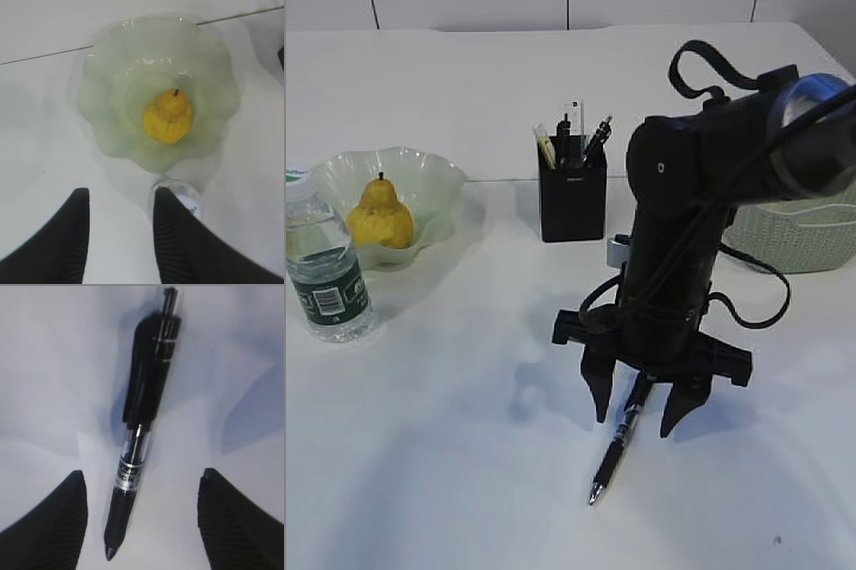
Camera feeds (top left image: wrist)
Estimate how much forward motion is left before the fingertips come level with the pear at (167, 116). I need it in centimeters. 25.0 cm
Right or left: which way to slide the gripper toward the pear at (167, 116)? right
